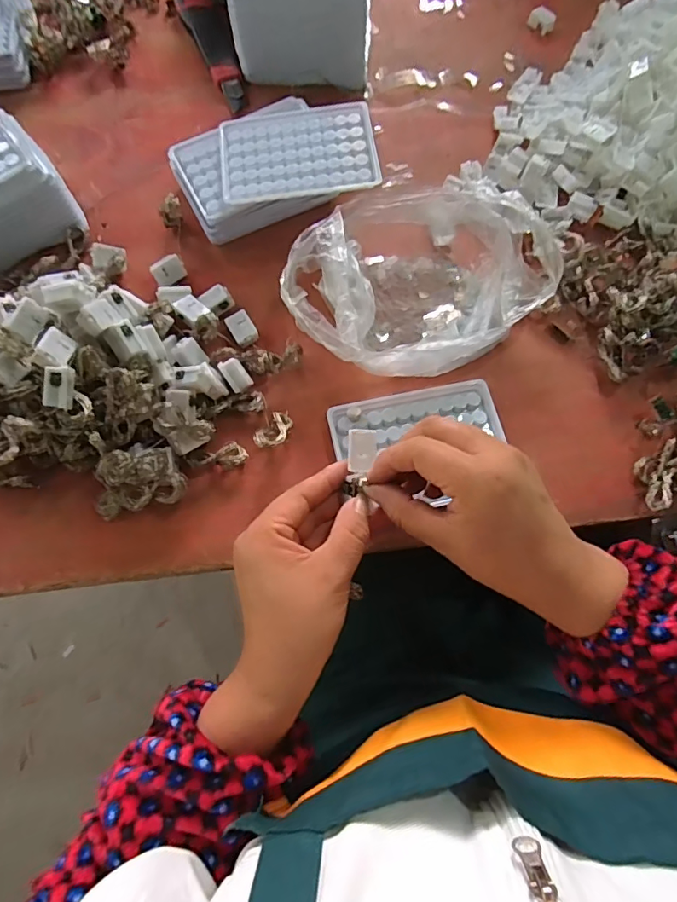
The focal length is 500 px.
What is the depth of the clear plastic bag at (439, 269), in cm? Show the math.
Endpoints: (279, 280), (561, 280)
True size ≈ 23.5 cm
Size in the image = 561 − 279 = 282 px
Depth = focal length × true size / size in the image = 500 × 23.5 / 282 = 41.7 cm
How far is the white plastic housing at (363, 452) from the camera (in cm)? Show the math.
Endpoints: (362, 428), (362, 474)
True size ≈ 2.9 cm
Size in the image = 474 − 428 = 46 px
Depth = focal length × true size / size in the image = 500 × 2.9 / 46 = 31.5 cm
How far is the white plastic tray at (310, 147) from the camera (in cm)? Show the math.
Endpoints: (220, 163), (375, 144)
True size ≈ 13.3 cm
Size in the image = √((375 − 220)² + (163 − 144)²) = 156 px
Depth = focal length × true size / size in the image = 500 × 13.3 / 156 = 42.6 cm
